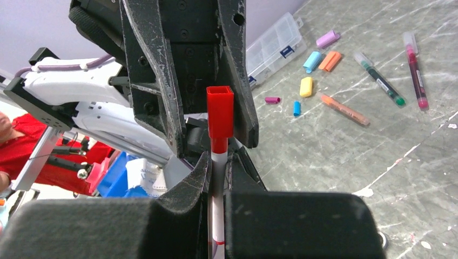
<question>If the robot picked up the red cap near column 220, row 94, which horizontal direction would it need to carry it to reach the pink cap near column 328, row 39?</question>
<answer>right</answer>
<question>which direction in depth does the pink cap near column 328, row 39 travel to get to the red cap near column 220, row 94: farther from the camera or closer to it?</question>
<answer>closer</answer>
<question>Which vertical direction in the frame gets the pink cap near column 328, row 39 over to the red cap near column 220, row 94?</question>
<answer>down</answer>
